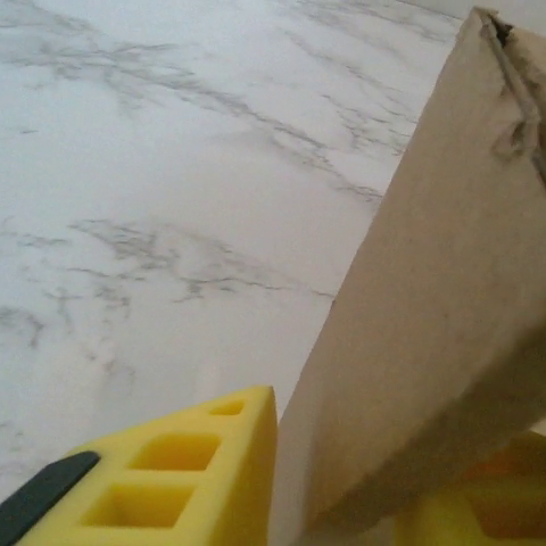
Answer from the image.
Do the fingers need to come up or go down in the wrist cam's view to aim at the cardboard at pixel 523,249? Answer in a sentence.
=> The gripper, to aim squarely at the cardboard at pixel 523,249, must move in the image up.
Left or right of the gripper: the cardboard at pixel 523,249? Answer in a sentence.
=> To reach the cardboard at pixel 523,249, the hand has to go right.
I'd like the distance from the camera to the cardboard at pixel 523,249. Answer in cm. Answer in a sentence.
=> Judging by eye, the cardboard at pixel 523,249 is 4.3 cm from the camera.
